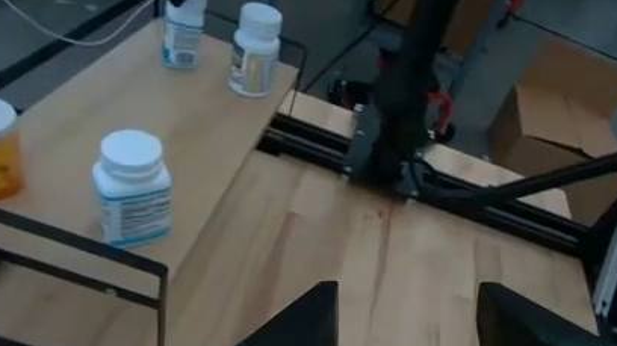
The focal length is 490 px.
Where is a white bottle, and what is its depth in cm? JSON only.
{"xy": [130, 174], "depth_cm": 33.3}
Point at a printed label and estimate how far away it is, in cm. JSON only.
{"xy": [136, 213], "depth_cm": 35.8}
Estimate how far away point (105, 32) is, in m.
2.351
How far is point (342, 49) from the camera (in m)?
2.898
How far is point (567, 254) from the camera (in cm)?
81.5
